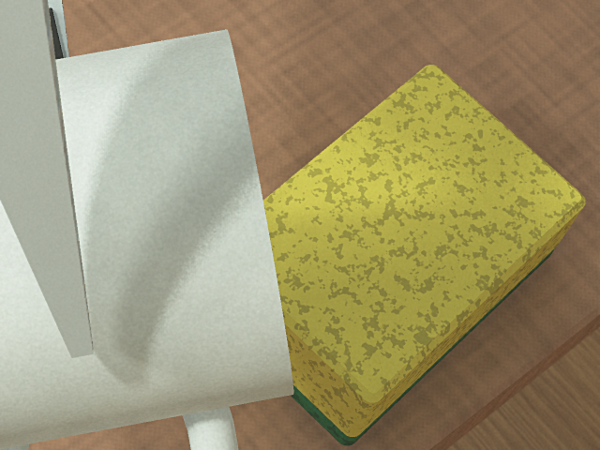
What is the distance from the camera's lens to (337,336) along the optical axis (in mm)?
497

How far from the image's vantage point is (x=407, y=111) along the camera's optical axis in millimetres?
539

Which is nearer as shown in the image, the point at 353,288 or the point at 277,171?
the point at 353,288

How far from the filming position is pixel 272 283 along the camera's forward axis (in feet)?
1.104

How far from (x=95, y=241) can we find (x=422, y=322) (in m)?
0.189

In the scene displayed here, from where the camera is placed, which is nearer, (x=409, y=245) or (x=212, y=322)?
(x=212, y=322)

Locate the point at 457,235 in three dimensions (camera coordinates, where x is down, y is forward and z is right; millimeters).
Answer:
(3, 521, 46)

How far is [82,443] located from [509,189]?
148mm

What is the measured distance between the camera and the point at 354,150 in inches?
20.81

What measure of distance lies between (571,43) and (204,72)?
28.9cm

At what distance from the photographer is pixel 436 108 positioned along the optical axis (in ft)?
1.778

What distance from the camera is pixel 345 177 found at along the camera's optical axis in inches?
20.60

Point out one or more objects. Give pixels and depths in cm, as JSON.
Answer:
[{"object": "sponge", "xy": [405, 246], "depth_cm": 51.6}]

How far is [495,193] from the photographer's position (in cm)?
53.1

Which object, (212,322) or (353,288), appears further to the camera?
(353,288)

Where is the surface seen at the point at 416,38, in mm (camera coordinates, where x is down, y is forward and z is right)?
(-63, 598, 40)

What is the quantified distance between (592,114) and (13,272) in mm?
310

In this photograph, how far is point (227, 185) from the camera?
33.4 centimetres
